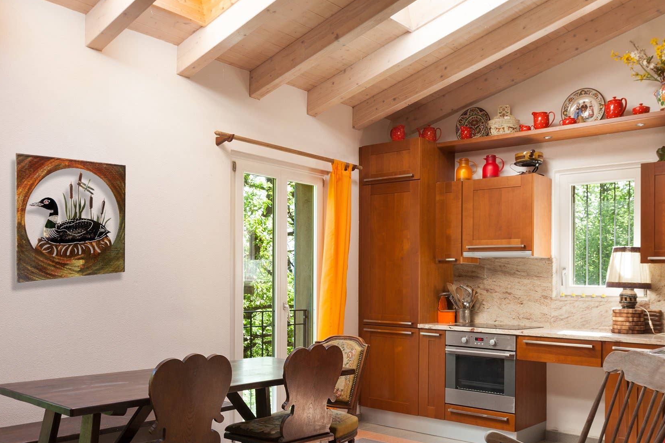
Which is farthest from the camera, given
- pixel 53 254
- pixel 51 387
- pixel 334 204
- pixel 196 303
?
pixel 334 204

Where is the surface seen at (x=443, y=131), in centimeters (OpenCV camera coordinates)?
(104, -82, 607)

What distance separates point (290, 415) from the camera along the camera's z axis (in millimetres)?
3199

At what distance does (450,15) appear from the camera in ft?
15.3

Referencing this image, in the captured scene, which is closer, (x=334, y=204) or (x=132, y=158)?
(x=132, y=158)

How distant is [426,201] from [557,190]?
3.57ft

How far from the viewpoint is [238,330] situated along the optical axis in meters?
4.83

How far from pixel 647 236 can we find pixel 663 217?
165mm

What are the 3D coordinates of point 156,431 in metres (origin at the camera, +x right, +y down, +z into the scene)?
(-0.73, 0.87, 2.64)

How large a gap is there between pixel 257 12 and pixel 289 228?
1.91 m

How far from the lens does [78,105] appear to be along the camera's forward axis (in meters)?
3.99

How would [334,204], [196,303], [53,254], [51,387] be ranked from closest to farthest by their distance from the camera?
[51,387] → [53,254] → [196,303] → [334,204]

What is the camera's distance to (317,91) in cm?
551

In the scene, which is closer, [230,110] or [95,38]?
[95,38]

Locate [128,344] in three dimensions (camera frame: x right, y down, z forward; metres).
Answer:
(-1.29, 0.79, 4.10)

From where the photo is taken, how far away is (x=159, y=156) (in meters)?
4.38

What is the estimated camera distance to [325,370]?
10.9 feet

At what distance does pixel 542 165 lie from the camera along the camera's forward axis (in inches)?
214

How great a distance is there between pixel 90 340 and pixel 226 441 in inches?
53.0

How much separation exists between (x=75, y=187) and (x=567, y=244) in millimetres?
3730

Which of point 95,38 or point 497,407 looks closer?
point 95,38

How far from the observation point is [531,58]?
5379mm

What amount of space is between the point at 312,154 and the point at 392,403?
2.24 m
